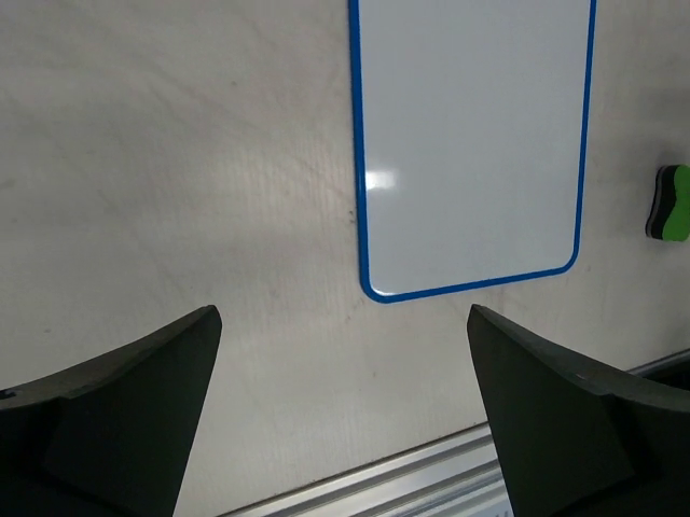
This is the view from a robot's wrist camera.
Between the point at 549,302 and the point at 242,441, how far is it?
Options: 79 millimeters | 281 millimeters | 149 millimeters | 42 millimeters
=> 281 millimeters
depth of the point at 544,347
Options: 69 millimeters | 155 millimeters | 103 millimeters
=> 103 millimeters
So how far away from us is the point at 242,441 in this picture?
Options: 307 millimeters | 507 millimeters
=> 307 millimeters
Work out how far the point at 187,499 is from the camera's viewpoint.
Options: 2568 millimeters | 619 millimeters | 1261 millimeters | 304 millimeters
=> 304 millimeters
